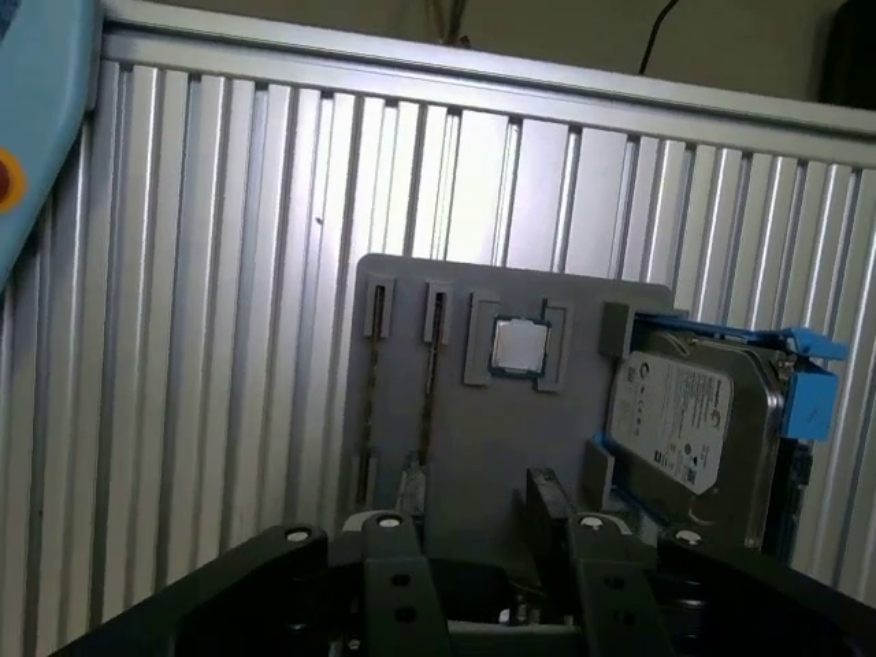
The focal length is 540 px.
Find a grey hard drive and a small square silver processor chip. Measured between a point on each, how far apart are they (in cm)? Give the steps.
Grey hard drive: pixel (694, 416), depth ~ 25.9 cm
Small square silver processor chip: pixel (522, 338), depth ~ 33.6 cm
Difference across the image ~ 8.1 cm
Depth difference = 33.6 - 25.9 = 7.7 cm
Total distance = sqrt(difference across the image**2 + depth difference**2) = sqrt(8.1**2 + 7.7**2) = 11.2 cm
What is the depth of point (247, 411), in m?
0.349
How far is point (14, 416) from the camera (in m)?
0.339
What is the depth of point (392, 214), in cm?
34.2
